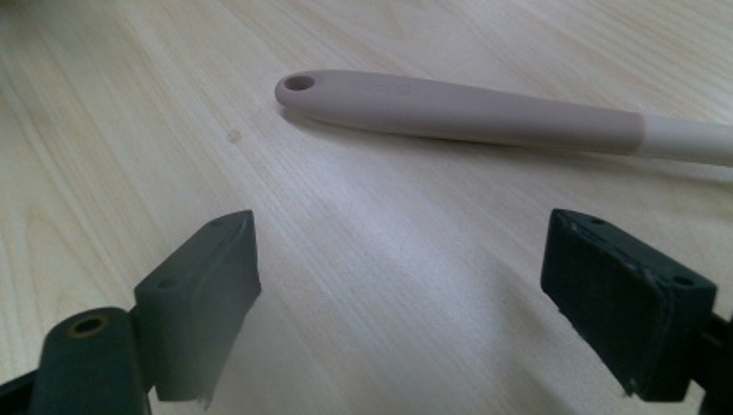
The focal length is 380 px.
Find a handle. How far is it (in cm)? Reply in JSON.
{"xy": [377, 102], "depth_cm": 13.6}
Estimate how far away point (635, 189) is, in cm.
12.6
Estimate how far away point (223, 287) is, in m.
0.07
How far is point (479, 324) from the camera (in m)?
0.11
